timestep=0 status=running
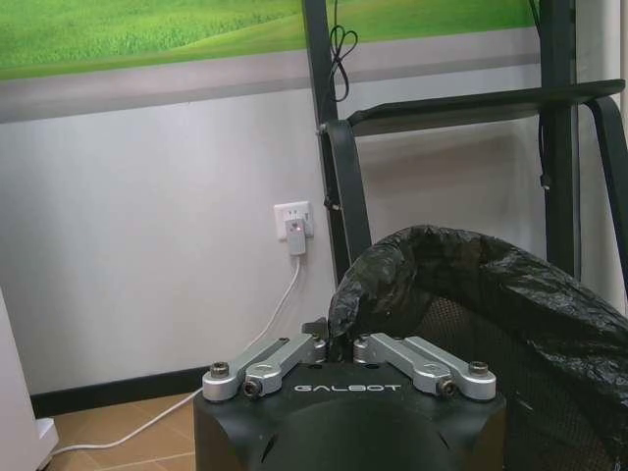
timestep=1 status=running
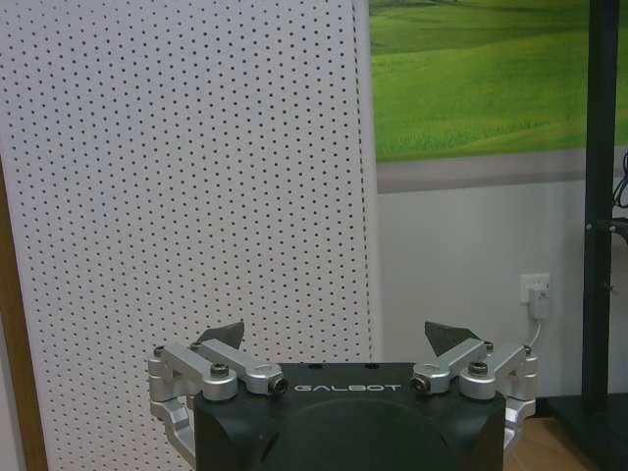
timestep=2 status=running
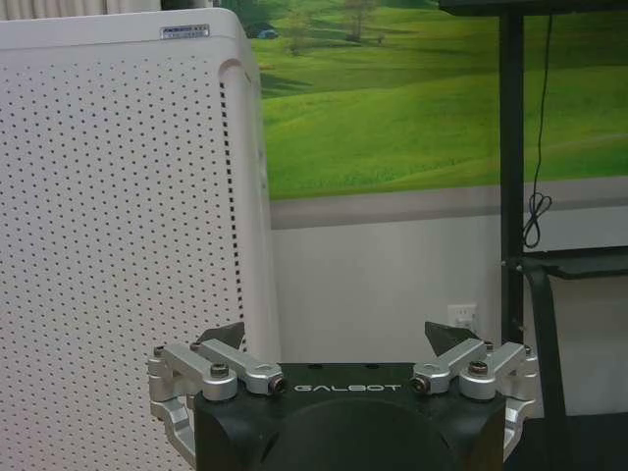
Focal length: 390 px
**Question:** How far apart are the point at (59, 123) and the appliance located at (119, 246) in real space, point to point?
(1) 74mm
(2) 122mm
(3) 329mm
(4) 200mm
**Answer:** 4

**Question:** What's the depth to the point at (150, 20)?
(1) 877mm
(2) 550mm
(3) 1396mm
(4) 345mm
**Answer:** 2

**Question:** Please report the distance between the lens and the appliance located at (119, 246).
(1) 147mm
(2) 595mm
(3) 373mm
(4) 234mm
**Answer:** 2

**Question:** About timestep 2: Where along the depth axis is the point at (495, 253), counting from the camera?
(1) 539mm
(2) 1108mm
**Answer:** 2

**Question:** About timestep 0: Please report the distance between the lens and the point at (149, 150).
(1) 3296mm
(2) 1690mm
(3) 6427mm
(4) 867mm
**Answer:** 4

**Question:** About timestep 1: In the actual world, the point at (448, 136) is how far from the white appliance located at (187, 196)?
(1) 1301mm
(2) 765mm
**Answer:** 2

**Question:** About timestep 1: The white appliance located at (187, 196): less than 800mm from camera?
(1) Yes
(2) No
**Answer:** 1

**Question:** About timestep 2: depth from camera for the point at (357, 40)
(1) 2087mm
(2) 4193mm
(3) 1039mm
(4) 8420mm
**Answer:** 3

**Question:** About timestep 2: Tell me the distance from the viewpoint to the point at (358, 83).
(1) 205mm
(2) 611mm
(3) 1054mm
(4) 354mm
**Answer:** 3

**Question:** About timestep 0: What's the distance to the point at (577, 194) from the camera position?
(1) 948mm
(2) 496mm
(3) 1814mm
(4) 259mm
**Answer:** 1

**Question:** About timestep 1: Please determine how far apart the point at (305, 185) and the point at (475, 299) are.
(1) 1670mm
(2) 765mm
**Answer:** 2

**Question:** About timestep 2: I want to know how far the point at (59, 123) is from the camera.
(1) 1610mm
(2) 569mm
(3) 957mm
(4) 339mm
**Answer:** 2

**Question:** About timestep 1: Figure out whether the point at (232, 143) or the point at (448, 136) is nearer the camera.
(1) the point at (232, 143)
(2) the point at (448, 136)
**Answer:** 1

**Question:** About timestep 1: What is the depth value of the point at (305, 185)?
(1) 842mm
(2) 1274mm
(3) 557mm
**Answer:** 3

